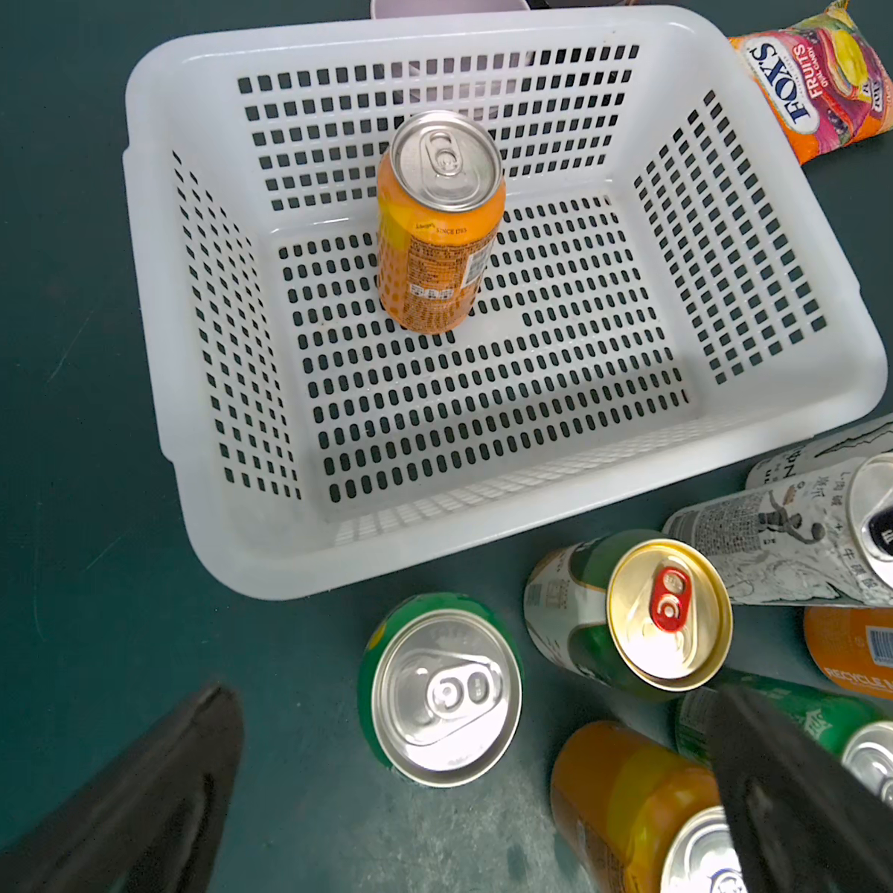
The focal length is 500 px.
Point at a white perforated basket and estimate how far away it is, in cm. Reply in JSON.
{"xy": [664, 342], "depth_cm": 36.4}
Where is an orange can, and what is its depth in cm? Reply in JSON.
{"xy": [441, 169], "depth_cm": 23.7}
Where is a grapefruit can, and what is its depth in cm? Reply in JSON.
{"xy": [640, 820], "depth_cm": 19.2}
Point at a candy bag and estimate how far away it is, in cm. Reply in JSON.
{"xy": [813, 63], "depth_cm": 42.4}
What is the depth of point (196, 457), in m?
0.196
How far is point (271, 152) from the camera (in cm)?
29.9
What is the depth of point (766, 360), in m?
0.314
